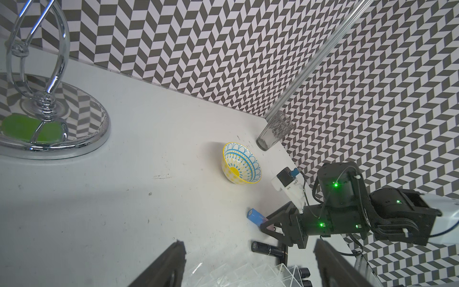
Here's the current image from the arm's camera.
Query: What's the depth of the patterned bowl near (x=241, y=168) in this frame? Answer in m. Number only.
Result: 0.459
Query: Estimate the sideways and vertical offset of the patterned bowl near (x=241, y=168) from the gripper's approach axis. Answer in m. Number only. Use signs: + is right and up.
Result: -0.006, -0.152
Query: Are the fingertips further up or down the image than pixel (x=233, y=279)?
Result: up
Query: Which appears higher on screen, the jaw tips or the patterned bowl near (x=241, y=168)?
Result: the patterned bowl near (x=241, y=168)
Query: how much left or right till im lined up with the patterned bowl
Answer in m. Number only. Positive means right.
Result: -0.006
